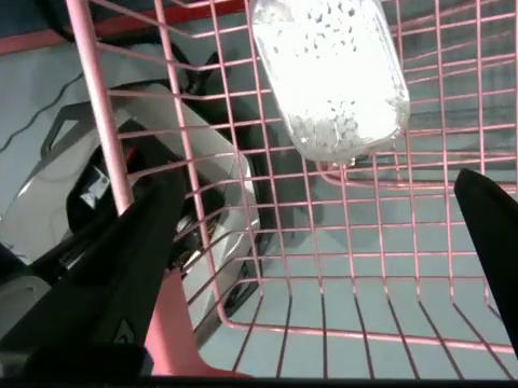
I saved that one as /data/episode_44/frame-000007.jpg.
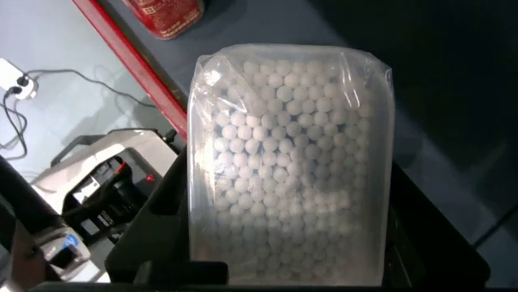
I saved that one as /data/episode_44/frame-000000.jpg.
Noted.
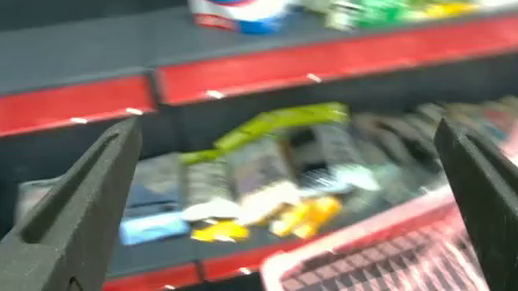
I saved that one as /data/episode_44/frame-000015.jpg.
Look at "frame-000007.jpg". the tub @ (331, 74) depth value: 18cm
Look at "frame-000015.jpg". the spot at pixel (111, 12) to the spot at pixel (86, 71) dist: 15cm
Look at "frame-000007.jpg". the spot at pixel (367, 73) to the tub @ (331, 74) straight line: 2cm
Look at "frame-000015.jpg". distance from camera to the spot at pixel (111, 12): 53cm
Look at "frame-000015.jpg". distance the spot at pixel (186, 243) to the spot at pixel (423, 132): 57cm
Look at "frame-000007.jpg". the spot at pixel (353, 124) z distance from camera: 19cm
